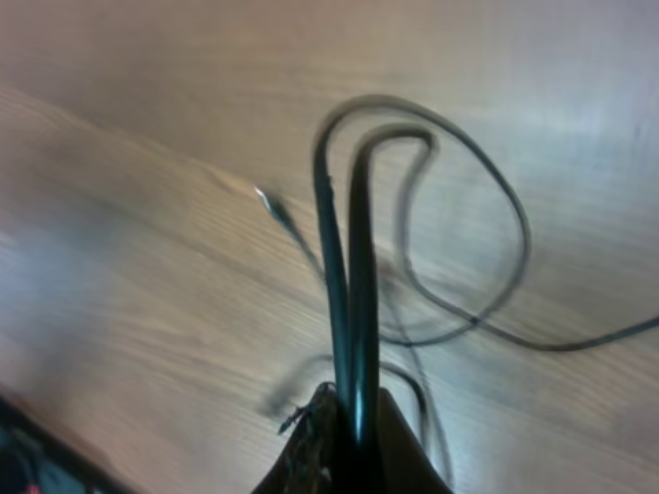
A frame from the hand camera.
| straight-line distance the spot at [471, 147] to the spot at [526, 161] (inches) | 1.6 |
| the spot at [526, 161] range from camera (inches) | 12.2 |
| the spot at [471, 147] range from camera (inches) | 12.7 |
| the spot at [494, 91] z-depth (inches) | 12.3 |
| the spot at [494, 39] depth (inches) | 12.2 |
